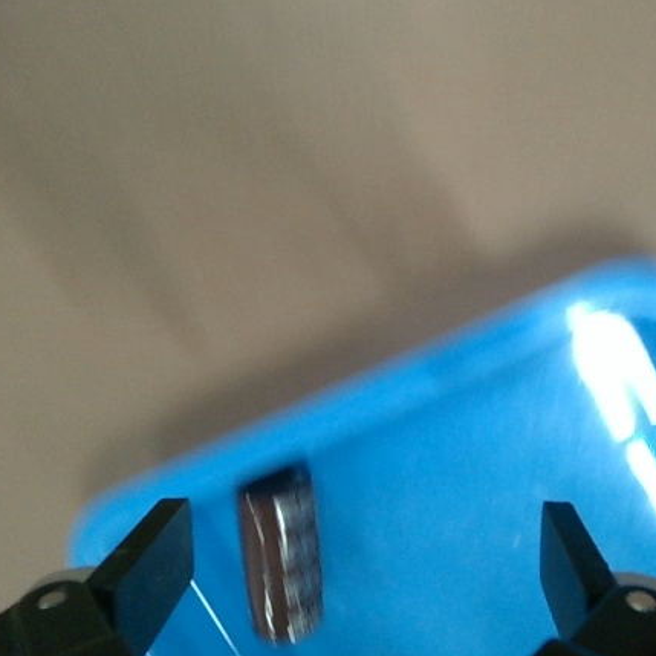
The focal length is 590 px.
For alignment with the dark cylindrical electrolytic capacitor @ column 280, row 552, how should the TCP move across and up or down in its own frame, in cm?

The gripper should go 3.7 cm left and 3.6 cm down.

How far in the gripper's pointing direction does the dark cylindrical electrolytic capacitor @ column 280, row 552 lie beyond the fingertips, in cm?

I'd say 5.8 cm.

